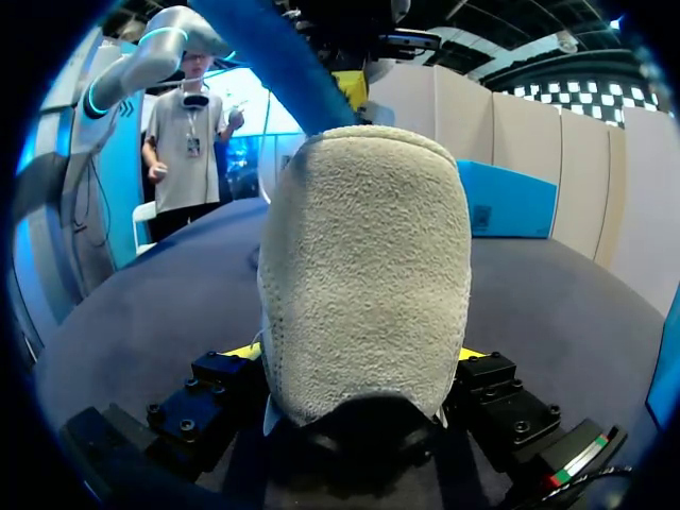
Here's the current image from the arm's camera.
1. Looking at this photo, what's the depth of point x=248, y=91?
I'd say 51 in.
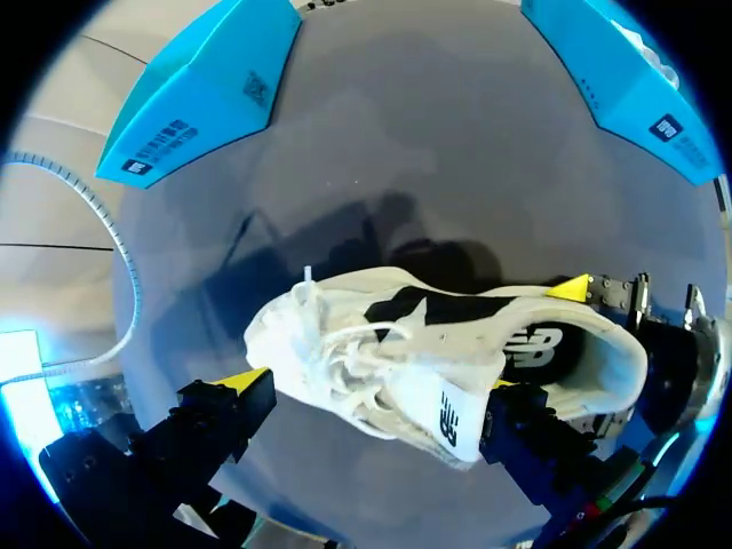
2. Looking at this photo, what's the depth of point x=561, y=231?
I'd say 6 in.
